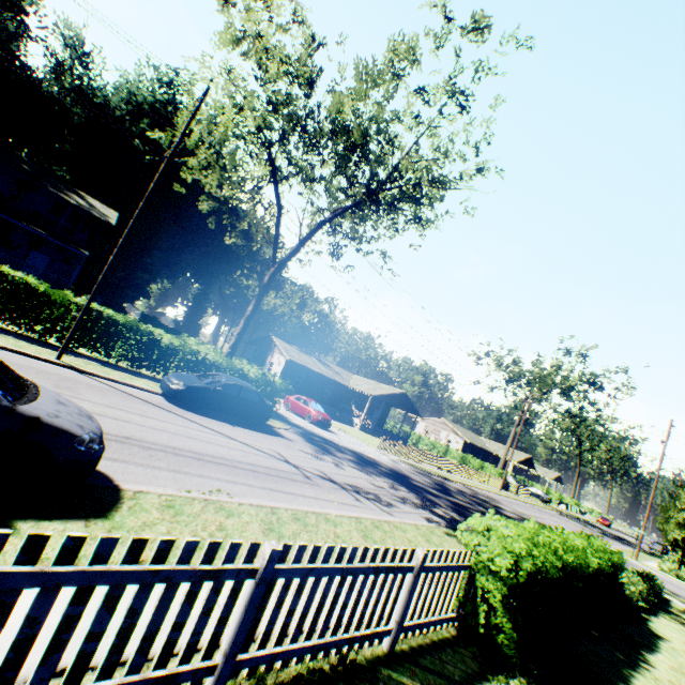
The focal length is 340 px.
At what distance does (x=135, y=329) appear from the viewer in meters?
15.9

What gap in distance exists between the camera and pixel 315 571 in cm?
346

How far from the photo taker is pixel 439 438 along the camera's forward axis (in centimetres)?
6384

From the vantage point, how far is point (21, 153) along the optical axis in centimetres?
4434

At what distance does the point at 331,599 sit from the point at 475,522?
3332 mm

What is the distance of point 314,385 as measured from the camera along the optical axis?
42.3m

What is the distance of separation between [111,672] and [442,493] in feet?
64.1

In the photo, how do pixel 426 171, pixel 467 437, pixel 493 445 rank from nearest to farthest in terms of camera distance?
1. pixel 426 171
2. pixel 467 437
3. pixel 493 445

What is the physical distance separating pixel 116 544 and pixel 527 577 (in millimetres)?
5946

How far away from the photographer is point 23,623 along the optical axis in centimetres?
208

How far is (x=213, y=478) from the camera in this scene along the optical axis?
7.64 meters

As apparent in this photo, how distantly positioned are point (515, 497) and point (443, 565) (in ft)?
137

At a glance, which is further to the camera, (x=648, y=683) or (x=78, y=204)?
(x=78, y=204)

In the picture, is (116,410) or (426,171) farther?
(426,171)

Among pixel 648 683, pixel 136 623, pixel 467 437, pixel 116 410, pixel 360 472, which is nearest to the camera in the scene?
pixel 136 623

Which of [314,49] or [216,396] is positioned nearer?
[216,396]

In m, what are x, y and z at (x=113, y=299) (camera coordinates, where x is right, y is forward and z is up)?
(-30.73, 46.06, 5.83)

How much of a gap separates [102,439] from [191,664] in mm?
3552

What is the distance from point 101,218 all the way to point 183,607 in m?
34.9

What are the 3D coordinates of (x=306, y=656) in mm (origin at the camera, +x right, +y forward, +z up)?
(-388, 3709, -3402)

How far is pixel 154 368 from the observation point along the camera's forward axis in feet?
54.4

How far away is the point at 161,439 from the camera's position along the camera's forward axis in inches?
343

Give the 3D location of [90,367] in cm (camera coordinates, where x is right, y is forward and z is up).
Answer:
(-949, 1290, -95)
